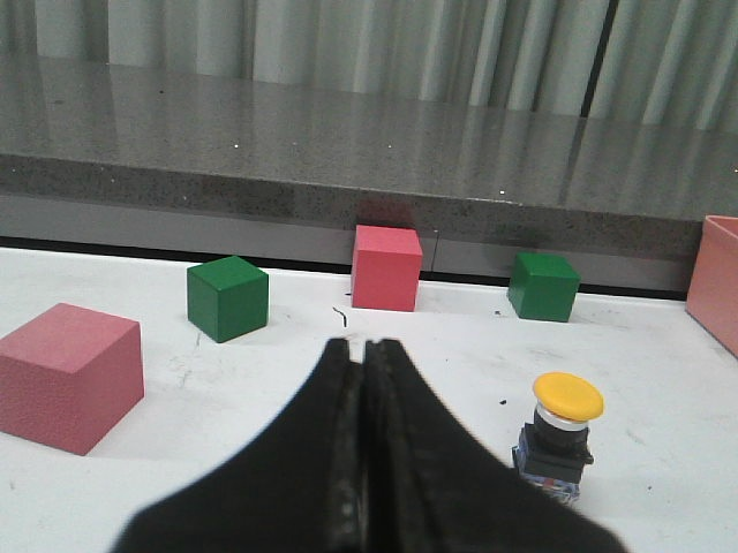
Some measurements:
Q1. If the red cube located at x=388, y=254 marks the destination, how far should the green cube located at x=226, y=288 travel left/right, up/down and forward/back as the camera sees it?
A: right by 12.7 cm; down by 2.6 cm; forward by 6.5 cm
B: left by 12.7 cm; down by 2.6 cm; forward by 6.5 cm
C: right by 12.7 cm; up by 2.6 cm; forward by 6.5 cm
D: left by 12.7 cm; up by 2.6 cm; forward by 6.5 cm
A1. C

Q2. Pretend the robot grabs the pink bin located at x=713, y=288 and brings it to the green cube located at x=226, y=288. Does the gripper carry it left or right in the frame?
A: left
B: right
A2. A

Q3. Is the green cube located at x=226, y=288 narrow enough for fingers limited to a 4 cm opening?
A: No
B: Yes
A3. A

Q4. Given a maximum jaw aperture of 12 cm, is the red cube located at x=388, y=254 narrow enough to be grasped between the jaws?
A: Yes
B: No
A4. A

